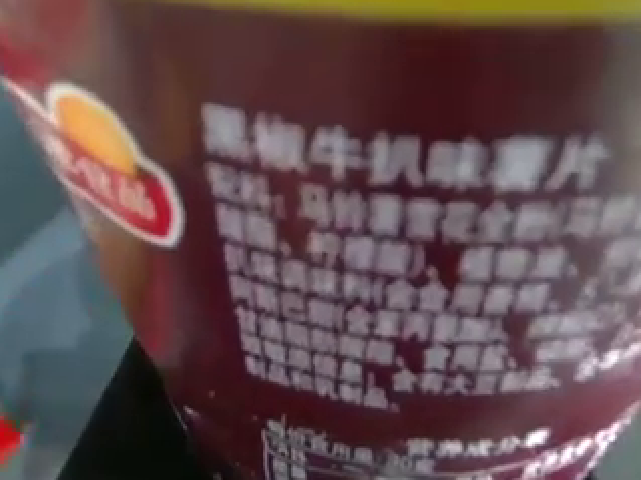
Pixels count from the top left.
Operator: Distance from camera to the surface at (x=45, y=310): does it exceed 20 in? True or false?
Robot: false
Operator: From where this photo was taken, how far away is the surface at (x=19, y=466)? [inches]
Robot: 8.4 in or so.
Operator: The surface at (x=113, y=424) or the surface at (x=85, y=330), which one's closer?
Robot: The surface at (x=113, y=424), by the look of it.
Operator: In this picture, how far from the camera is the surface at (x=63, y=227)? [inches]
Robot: That's 10.3 in.
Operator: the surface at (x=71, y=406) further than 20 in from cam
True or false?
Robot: false
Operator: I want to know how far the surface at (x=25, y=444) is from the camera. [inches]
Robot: Somewhere near 8.5 in.
